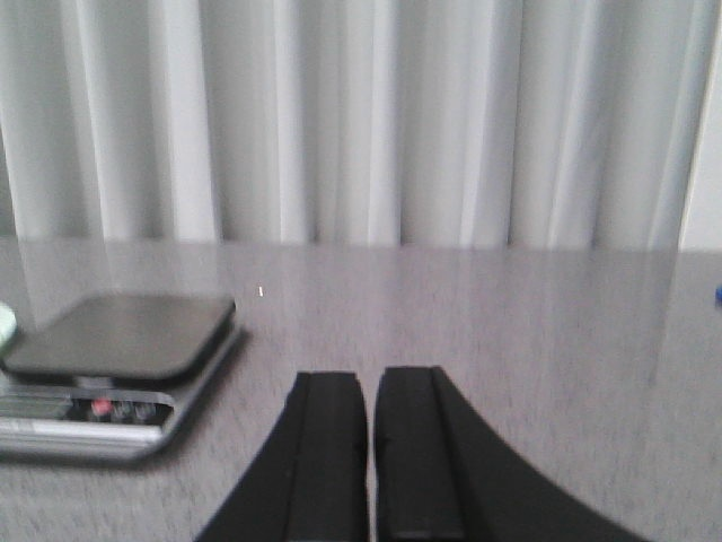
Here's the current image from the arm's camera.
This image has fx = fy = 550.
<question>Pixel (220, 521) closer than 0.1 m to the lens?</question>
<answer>yes</answer>
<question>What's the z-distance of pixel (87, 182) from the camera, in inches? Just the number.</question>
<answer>32.9</answer>
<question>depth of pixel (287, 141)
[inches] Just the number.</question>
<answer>30.6</answer>
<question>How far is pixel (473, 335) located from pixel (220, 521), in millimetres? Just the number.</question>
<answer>466</answer>
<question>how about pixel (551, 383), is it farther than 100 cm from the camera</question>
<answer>no</answer>
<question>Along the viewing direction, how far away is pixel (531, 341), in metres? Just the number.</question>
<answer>0.510</answer>
